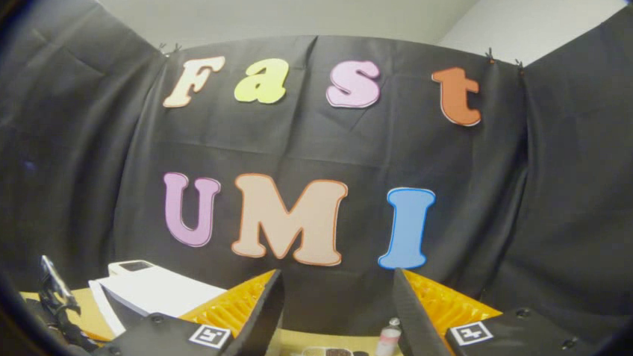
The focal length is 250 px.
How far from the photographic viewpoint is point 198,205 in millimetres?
768

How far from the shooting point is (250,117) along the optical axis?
0.786 meters

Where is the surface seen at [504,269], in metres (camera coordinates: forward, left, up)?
(0.588, -0.652, -0.383)

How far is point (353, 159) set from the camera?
2.383 feet

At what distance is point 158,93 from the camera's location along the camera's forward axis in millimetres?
869

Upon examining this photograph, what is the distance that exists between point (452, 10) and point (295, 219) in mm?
1838

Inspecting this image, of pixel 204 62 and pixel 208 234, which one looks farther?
pixel 204 62

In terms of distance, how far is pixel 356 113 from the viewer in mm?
741

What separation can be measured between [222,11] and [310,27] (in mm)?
764

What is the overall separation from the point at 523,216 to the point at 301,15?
6.546ft

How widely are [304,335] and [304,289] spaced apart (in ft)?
0.744

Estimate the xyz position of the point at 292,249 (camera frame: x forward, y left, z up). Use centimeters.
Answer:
(73.1, 8.1, -26.0)

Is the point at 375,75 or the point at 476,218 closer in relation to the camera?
the point at 476,218

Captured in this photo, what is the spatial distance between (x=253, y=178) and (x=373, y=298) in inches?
23.80

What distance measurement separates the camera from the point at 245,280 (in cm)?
73.1

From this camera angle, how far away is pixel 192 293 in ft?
1.693

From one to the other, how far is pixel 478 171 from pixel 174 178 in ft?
3.539

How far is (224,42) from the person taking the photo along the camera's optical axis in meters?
0.861

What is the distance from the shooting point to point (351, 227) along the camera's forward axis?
711mm

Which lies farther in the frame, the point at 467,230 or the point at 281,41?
the point at 281,41

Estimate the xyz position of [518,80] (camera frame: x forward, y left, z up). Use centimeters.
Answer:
(61.2, -79.4, 43.8)
